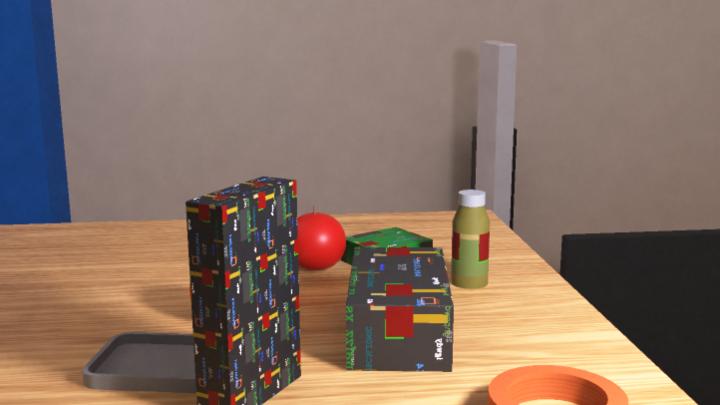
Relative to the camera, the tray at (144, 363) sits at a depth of 76.6 cm.
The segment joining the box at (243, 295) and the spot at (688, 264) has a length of 187.0 cm.
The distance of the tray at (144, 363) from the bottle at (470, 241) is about 38.5 cm.
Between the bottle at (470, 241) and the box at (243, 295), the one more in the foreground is the box.
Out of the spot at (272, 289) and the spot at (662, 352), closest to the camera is the spot at (272, 289).
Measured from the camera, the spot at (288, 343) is 72.0 cm away.
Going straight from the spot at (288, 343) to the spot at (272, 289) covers 5.9 cm.
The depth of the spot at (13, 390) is 72.1 cm.
